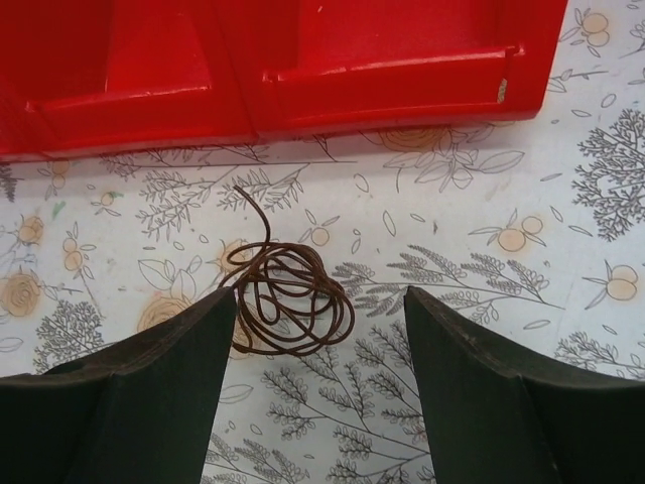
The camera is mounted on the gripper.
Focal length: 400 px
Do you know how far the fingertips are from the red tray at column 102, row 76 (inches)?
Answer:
about 8 in
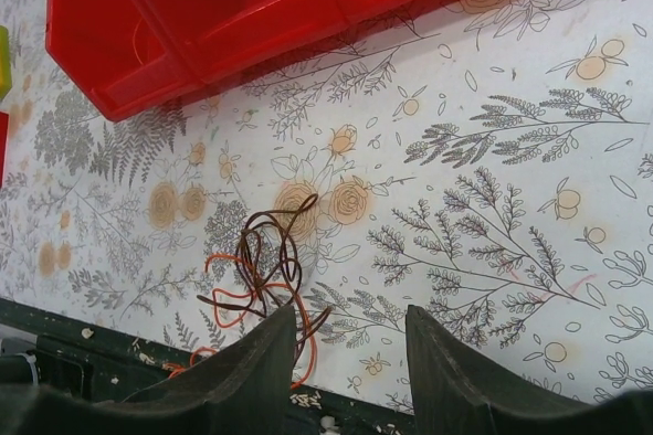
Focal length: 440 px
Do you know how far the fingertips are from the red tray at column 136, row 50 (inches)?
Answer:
about 14 in
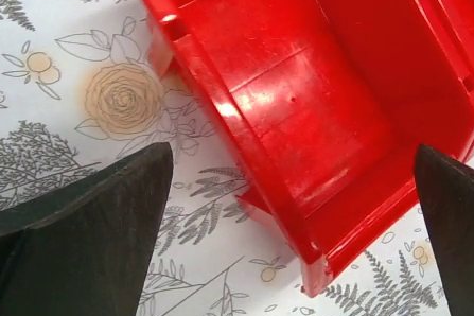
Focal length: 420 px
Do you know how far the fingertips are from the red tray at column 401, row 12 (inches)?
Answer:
about 4 in
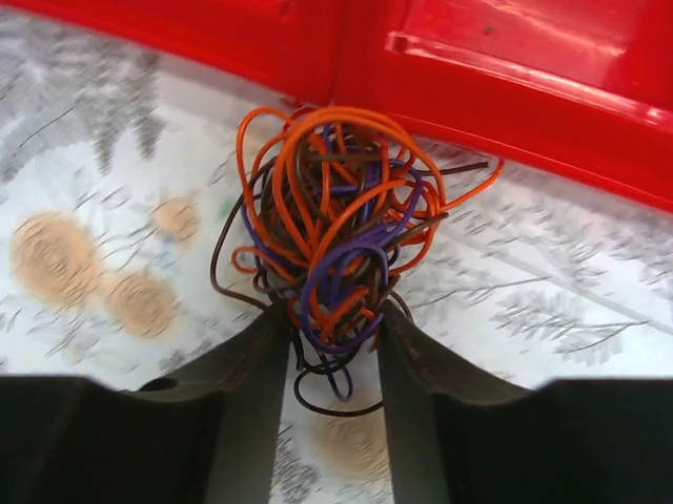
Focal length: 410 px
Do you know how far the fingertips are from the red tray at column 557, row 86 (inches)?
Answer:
about 4 in
